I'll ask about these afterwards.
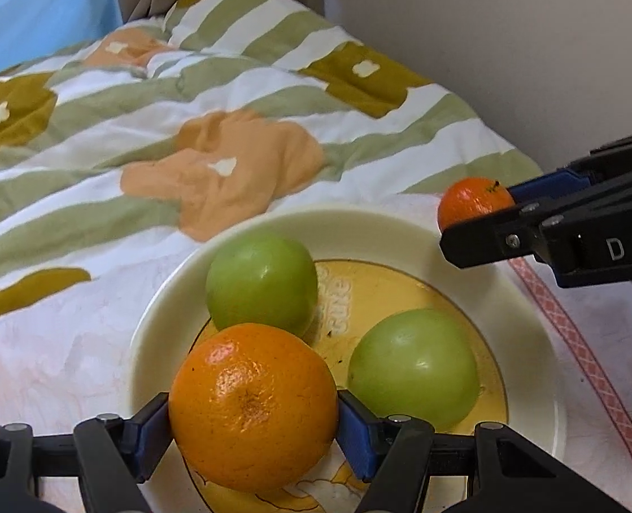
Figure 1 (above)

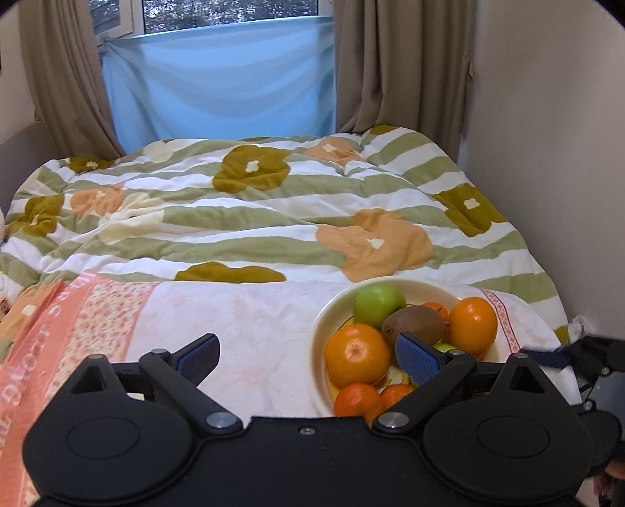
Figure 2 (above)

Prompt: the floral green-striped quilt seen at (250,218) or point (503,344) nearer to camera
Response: Point (503,344)

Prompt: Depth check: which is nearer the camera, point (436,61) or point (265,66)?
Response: Point (436,61)

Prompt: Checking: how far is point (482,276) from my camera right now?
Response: 22.7in

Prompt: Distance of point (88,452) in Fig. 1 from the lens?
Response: 3.0in

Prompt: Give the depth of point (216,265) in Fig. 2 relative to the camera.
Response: 25.3in

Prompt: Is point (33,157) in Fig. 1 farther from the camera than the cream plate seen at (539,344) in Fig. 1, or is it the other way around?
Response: Point (33,157) in Fig. 1

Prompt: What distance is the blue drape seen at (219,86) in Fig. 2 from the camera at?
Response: 45.1in

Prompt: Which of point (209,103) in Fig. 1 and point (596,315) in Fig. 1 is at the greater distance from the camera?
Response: Point (209,103) in Fig. 1

